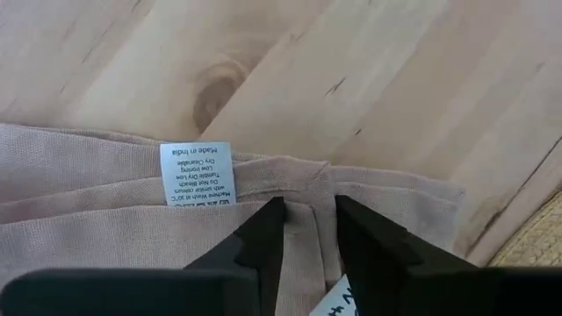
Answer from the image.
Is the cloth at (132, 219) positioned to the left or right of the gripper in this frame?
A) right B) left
B
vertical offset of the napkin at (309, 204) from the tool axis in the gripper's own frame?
0.2 cm up
